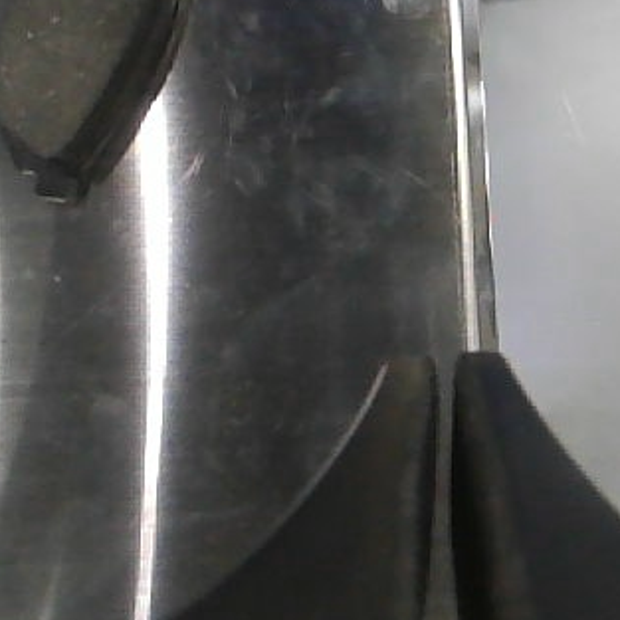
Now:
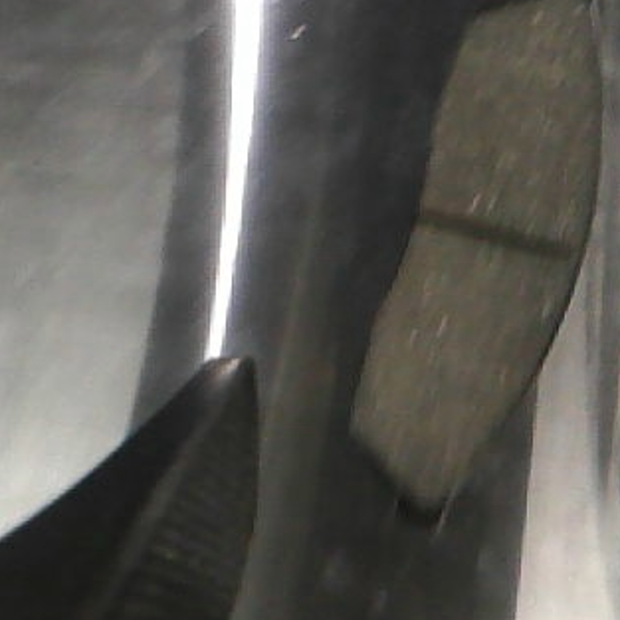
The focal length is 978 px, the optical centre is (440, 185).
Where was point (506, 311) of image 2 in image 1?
[108, 10]
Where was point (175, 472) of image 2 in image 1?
on the gripper
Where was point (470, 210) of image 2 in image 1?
out of view
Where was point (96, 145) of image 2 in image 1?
out of view
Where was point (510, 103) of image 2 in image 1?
out of view
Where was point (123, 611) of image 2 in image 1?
on the gripper
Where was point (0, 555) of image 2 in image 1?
on the gripper
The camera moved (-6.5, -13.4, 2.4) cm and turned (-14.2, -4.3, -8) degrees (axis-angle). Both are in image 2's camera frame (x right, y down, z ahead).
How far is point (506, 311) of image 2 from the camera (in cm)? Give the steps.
In image 1: (108, 10)
Lens distortion: small
Corrected for the turn = (108, 10) rotated by (14.2, 4.3, 8) degrees = (210, -294)
Shift in y = -294 - 311 = -605 px
Pixels from centre = -294 - 185 = -479 px
Depth = (focal length * move down - pixels from centre * move ahead) / shift = (978 * (-13.4) - (-479) * 2.4) / (-605) = (-13105.2 - (-1149.6)) / (-605) = -11955.6 / (-605) = 19.8 cm
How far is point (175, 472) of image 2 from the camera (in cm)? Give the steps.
In image 1: it moves with the camera, so can't triangulate
Depth: about 8.7 cm
